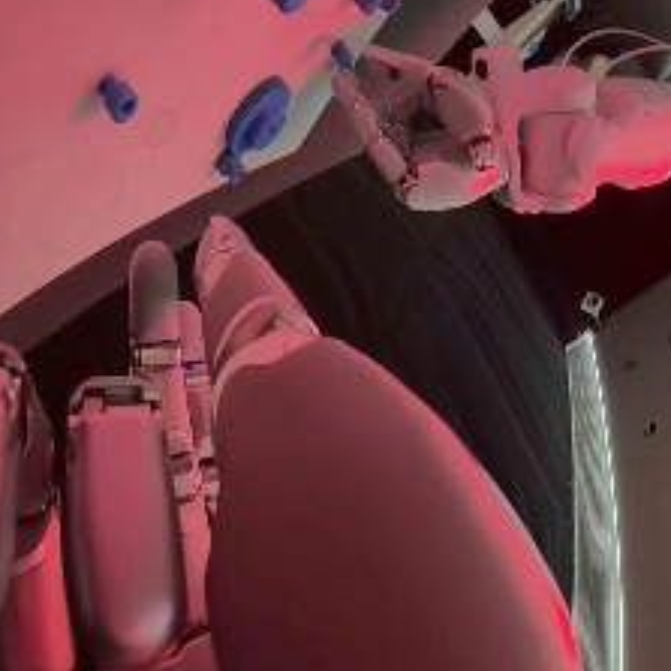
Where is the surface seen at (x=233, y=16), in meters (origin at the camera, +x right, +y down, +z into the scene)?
(-0.051, -0.138, 0.189)

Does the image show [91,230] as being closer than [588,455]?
Yes

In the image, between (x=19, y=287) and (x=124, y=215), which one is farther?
(x=124, y=215)

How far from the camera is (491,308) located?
7.134 ft

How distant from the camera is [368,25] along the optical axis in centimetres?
33.9

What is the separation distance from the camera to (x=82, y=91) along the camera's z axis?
0.14m

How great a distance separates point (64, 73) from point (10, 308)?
14.1 cm

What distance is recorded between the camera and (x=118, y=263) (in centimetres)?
30.9

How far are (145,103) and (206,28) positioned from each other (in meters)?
0.04

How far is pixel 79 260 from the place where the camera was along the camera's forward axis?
24.2cm

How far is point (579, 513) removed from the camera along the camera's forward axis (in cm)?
222.9

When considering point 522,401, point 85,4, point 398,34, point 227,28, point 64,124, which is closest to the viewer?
point 85,4

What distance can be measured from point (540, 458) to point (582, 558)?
2.011 feet

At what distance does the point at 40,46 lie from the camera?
106 mm

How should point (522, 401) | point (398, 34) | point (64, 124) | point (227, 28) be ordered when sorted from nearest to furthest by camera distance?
point (64, 124)
point (227, 28)
point (398, 34)
point (522, 401)

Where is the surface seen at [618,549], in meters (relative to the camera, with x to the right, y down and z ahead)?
(1.770, 0.996, 2.022)

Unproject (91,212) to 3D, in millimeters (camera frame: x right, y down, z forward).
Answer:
(-147, -63, 215)

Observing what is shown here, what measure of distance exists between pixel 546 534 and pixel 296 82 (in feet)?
7.07

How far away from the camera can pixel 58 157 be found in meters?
0.15

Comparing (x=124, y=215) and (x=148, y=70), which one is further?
(x=124, y=215)

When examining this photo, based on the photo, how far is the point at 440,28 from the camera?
0.57 meters

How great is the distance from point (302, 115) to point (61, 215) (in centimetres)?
27.2

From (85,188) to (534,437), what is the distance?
91.16 inches
